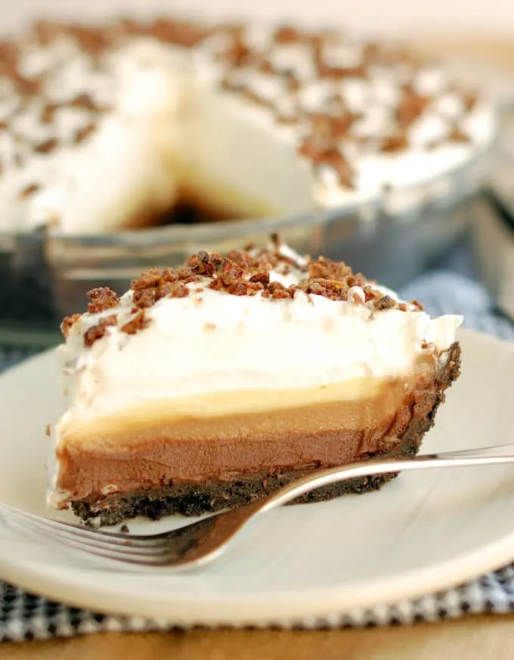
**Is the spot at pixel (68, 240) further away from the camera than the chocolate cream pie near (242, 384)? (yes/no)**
yes

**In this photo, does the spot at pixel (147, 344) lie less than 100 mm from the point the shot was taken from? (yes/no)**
no

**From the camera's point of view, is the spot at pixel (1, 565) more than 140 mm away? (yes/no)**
yes

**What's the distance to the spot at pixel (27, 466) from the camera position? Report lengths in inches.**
14.2

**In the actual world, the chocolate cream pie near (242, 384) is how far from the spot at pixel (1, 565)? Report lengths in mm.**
78

